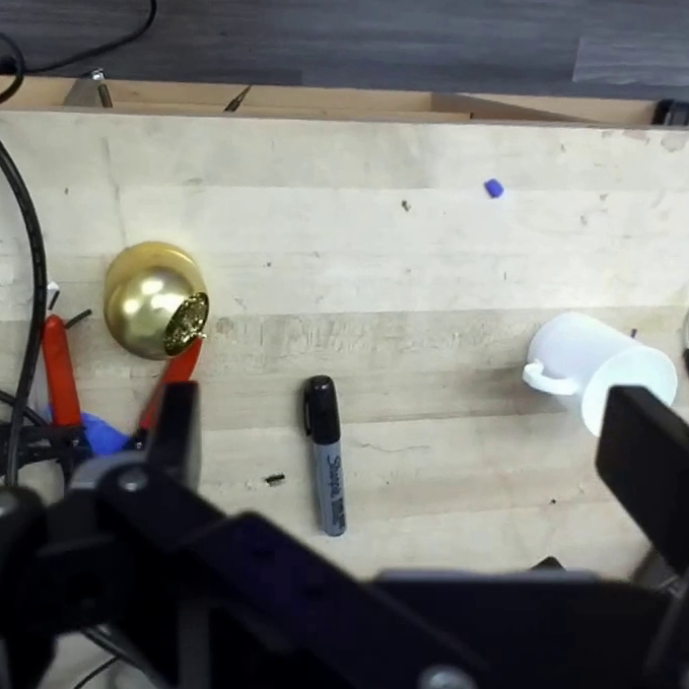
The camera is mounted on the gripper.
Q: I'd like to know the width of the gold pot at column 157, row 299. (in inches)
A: 2.5 inches
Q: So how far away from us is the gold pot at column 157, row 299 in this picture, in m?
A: 0.447 metres
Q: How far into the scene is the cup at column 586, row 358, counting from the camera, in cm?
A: 52.5 centimetres
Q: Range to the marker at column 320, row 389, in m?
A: 0.547 metres
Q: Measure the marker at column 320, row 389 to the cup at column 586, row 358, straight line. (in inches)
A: 7.4 inches
